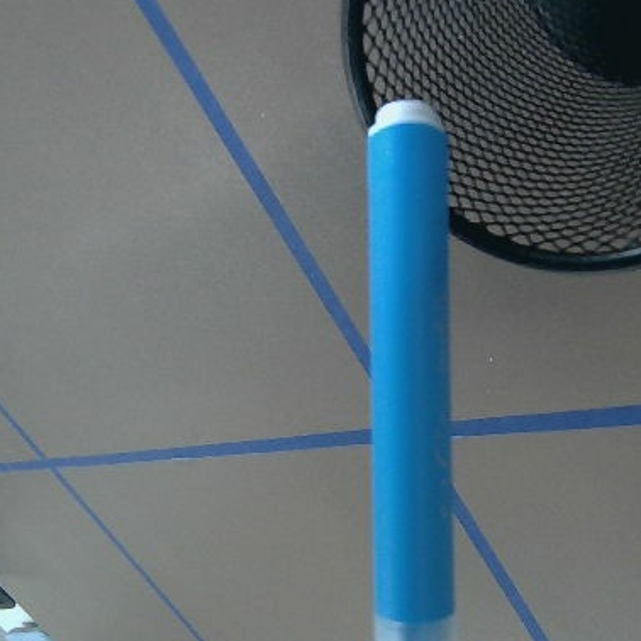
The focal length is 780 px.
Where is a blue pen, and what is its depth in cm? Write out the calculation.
Pixel: (411, 407)
Edge pixels: (372, 431), (450, 430)
Size in the image = sqrt((450 - 372)**2 + (431 - 430)**2) = 78 px
Real size ~ 1.4 cm
Depth = focal length * real size / size in the image = 780 * 1.4 / 78 = 14.0 cm
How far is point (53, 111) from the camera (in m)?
0.39
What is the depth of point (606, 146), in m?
0.22
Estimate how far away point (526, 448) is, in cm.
36.2
